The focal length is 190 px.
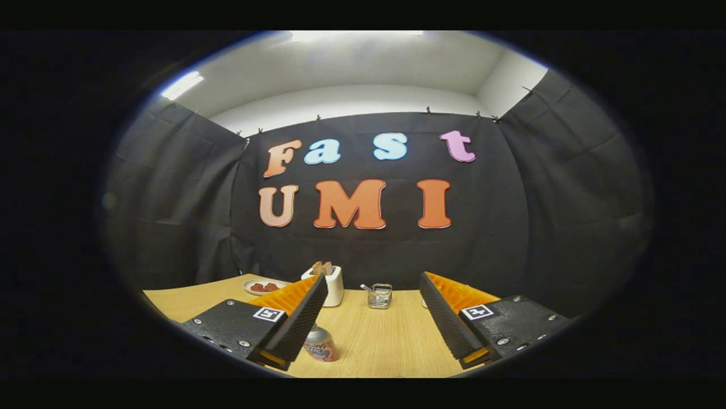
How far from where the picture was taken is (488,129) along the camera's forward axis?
947mm

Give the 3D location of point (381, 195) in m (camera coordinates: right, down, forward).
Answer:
(0.066, -0.099, 0.978)

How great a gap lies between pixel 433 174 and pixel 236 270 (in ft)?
4.794

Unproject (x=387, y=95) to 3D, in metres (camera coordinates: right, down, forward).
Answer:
(0.192, -1.419, 1.591)

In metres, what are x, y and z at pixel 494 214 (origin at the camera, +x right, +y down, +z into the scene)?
(0.705, 0.016, 0.876)

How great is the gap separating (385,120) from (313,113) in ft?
3.175

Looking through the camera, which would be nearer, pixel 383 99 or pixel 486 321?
pixel 486 321

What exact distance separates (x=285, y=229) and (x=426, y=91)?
6.877ft

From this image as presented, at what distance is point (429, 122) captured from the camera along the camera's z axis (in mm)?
1011

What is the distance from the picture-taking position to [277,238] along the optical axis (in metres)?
1.046

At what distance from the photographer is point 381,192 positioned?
3.214 ft

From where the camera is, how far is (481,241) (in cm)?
87.1

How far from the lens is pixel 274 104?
1647 mm

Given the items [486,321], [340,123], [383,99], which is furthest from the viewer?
[383,99]

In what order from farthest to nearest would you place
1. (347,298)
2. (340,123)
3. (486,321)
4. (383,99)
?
1. (383,99)
2. (340,123)
3. (347,298)
4. (486,321)

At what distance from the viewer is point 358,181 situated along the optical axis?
1.008 meters

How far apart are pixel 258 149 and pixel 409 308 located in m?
1.517

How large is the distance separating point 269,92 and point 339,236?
2338 mm

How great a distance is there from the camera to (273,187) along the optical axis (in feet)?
3.579

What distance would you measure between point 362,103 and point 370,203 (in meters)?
1.341

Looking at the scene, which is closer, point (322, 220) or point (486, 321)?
point (486, 321)

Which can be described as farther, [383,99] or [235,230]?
[383,99]

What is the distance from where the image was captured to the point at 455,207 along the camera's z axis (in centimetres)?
91.8
